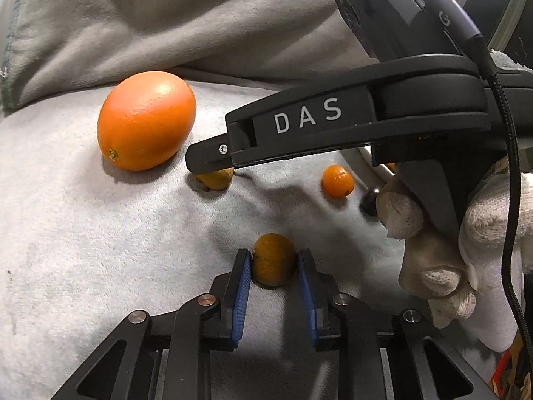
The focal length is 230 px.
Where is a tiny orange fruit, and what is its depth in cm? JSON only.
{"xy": [337, 181], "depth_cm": 17.4}
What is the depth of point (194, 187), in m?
0.15
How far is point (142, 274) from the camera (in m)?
0.10
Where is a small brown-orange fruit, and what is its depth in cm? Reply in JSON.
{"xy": [273, 259], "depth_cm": 11.4}
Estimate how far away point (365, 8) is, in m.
0.07
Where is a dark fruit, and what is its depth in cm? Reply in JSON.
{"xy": [370, 202], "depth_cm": 17.7}
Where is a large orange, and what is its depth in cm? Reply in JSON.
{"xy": [147, 121], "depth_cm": 11.2}
